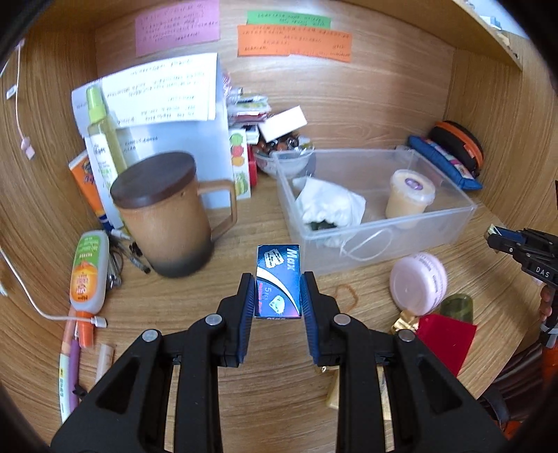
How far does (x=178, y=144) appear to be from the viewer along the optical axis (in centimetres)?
24.1

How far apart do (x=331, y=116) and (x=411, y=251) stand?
29.8 centimetres

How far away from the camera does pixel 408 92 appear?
355 mm

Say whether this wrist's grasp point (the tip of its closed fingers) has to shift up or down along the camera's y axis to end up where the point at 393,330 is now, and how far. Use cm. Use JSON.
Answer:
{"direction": "down", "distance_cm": 6.3}

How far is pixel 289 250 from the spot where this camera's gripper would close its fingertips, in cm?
2.1

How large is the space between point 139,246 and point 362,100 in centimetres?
46.0

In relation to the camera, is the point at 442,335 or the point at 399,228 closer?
the point at 442,335

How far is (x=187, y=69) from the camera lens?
15.0 centimetres

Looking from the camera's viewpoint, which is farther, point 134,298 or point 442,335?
point 134,298

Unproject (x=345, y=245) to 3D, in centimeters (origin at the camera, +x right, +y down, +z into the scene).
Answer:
(6.2, 1.8, 19.2)

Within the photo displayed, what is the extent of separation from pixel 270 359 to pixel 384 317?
0.398 ft

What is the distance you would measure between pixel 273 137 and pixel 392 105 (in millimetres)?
304

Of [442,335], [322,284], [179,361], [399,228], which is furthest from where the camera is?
[322,284]

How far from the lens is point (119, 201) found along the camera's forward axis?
142 mm

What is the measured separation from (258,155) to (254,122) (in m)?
0.062

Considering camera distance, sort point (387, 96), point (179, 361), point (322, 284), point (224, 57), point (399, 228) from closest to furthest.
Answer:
point (179, 361)
point (399, 228)
point (322, 284)
point (224, 57)
point (387, 96)

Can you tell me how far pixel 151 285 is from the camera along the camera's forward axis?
21.1 centimetres

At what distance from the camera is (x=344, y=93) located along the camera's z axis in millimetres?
351

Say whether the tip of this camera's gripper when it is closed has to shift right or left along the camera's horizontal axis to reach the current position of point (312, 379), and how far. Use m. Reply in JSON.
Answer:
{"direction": "right", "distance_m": 0.029}

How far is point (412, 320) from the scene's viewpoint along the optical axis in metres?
0.156

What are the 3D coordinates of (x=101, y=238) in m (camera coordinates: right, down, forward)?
(-0.225, 0.016, 0.202)

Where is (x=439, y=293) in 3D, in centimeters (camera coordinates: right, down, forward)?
(14.6, 6.1, 14.7)

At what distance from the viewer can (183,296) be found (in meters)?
0.205

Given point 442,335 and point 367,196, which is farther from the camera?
point 367,196

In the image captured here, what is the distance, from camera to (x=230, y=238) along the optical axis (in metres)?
0.268

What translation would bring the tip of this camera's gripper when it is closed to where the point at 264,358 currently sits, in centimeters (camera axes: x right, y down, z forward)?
(-1.2, 8.1, 3.2)

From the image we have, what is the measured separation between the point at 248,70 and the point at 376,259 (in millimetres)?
353
